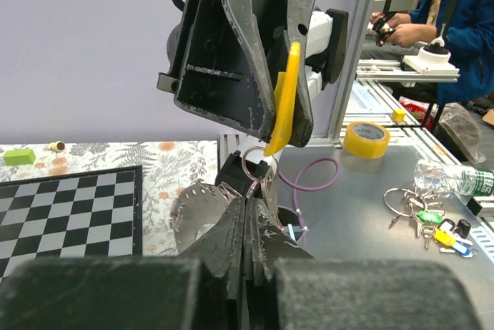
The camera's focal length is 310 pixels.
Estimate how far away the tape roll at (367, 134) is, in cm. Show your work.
Physical size ≈ 10.3 cm
Opposite edges: (346, 133), (387, 146)
Size in pixels = √((387 − 346)² + (146 − 133)²) = 43 px
Depth = focal length × physical size ÷ size in pixels = 310 × 10.3 ÷ 43 = 74.3 cm
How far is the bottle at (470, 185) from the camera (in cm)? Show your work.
Physical size ≈ 5.9 cm
Opposite edges: (469, 195), (473, 168)
Size in pixels = √((473 − 469)² + (195 − 168)²) = 27 px
Depth = focal length × physical size ÷ size in pixels = 310 × 5.9 ÷ 27 = 67.7 cm
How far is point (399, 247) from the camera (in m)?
0.543
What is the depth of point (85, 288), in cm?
3.1
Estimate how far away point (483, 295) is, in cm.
47.5
